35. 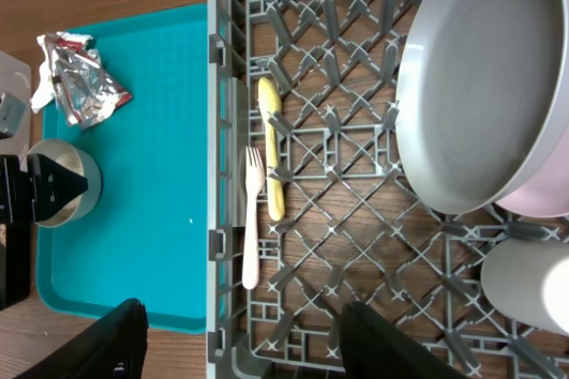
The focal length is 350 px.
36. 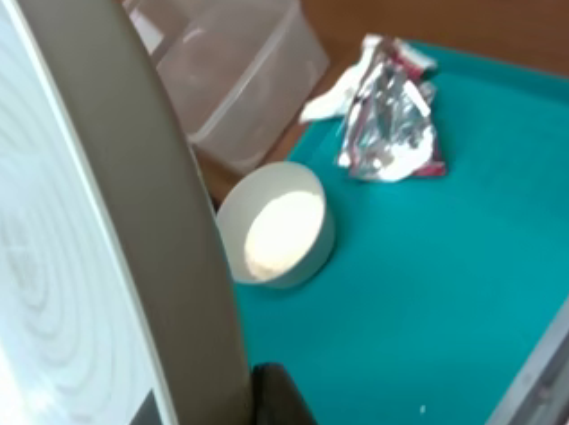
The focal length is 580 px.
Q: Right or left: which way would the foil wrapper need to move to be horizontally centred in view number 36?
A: Left
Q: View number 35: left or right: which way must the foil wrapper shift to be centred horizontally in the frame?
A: Right
